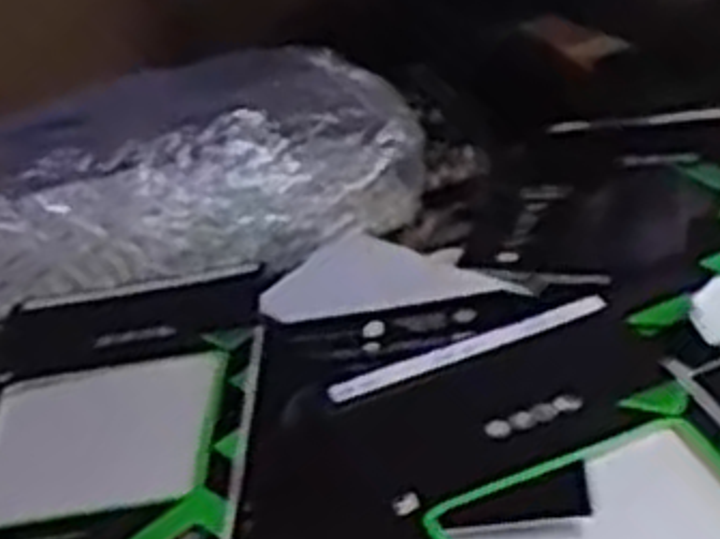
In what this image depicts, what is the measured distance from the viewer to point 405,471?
63.6 cm

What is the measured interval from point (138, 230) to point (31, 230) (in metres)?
0.064

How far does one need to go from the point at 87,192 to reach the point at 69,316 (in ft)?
0.253

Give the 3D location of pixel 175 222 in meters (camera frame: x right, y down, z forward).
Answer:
(-0.111, -0.028, 0.866)

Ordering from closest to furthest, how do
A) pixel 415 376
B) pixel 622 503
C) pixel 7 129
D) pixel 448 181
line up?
1. pixel 622 503
2. pixel 415 376
3. pixel 7 129
4. pixel 448 181

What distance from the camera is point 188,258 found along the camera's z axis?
86.5cm

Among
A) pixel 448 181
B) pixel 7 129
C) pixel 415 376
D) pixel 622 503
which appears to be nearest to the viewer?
pixel 622 503

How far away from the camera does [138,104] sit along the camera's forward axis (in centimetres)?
89.0

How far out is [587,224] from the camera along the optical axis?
84.0cm

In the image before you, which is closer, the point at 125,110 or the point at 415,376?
the point at 415,376

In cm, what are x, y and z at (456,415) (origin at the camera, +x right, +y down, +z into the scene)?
(4.3, 6.6, 65.9)

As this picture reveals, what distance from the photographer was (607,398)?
661 millimetres

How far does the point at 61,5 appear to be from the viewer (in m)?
1.415

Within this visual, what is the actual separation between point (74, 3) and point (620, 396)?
0.916m

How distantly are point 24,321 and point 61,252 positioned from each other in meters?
0.047

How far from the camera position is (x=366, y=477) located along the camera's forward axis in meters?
0.637

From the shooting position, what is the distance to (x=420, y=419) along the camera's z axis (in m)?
0.660

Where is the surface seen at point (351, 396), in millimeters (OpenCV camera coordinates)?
(-4, 59, 680)

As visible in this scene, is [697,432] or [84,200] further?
[84,200]

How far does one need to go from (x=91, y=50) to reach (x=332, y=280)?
2.589ft

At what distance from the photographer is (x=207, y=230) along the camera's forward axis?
86.5 cm

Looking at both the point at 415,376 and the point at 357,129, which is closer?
the point at 415,376

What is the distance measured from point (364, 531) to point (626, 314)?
20.0cm
